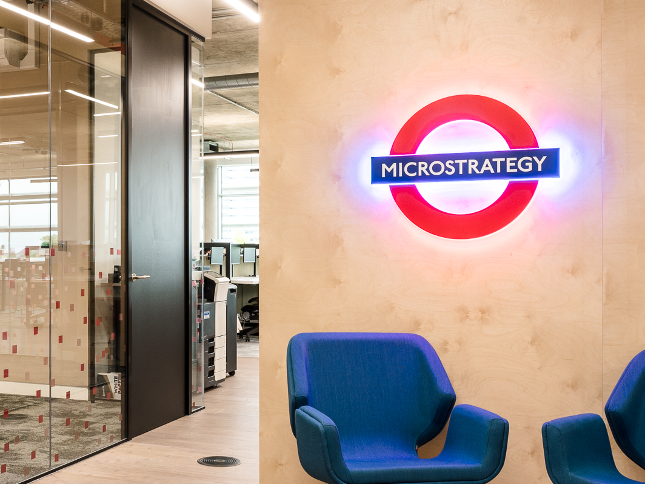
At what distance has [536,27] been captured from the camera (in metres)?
4.25

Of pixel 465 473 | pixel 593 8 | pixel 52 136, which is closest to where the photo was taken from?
pixel 465 473

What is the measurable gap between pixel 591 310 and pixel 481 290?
1.63 ft

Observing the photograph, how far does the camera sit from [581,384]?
4173 millimetres

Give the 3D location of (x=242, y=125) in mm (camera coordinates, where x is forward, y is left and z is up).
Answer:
(16516, 1686, 2391)

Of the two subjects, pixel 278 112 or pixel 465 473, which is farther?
pixel 278 112

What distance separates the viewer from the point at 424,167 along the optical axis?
14.1 ft

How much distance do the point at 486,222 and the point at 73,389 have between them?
288 centimetres

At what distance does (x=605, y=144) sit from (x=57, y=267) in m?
3.23

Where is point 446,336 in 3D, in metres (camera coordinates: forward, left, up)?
(4.31, -0.60, -0.49)

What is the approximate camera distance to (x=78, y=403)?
5.30 metres

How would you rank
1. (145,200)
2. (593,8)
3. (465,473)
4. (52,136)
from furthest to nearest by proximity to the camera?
(145,200), (52,136), (593,8), (465,473)

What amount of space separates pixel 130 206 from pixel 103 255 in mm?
462

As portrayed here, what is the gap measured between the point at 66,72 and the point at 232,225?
46.6ft

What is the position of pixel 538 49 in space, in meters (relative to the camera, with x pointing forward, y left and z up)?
(4.25, -1.01, 0.94)

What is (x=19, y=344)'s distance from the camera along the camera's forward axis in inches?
184

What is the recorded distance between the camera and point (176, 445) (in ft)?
18.8

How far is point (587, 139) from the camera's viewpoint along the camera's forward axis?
420 centimetres

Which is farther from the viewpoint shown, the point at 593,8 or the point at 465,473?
the point at 593,8

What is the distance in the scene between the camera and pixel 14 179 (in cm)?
461

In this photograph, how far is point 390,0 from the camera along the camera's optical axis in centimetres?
438

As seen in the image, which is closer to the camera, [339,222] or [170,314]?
[339,222]

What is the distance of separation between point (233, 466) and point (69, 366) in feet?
4.20
